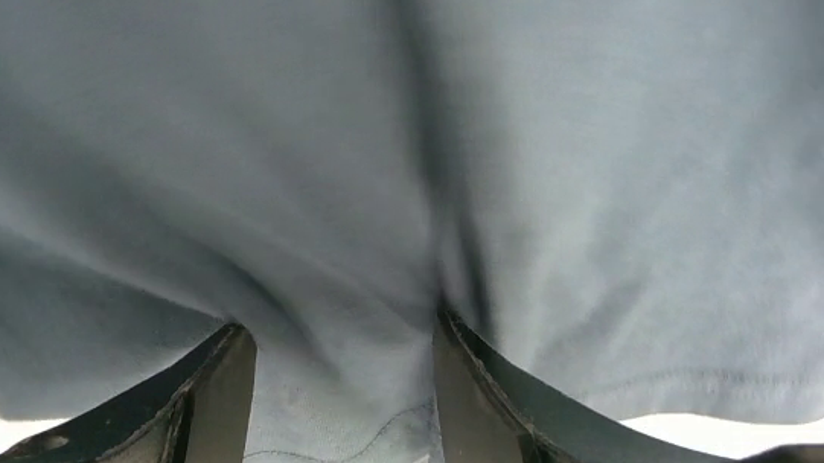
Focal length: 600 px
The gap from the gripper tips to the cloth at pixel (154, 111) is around 6.8 centimetres.
